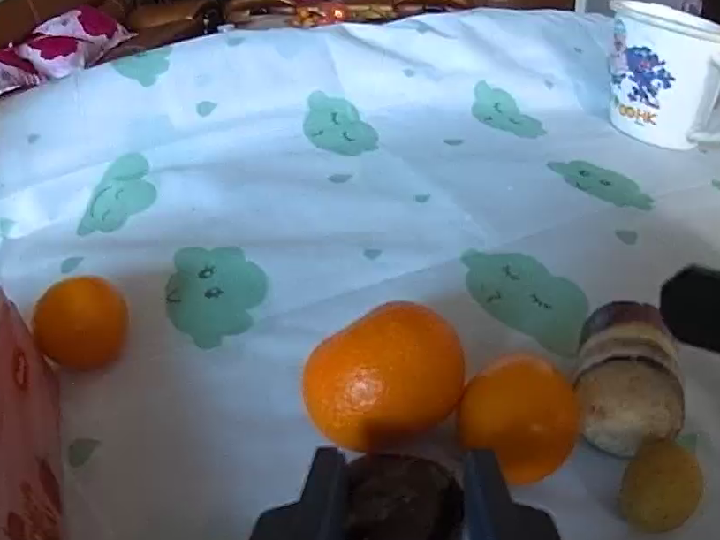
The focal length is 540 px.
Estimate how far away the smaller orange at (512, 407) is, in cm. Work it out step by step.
Physical size ≈ 3.5 cm
Edges: (474, 376), (569, 455)
Size in pixels = √((569 - 474)² + (455 - 376)²) = 124 px
Distance = focal length × physical size / size in pixels = 540 × 3.5 / 124 = 15.2 cm
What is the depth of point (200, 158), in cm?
30.2
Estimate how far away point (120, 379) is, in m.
0.18
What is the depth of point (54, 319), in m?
0.17
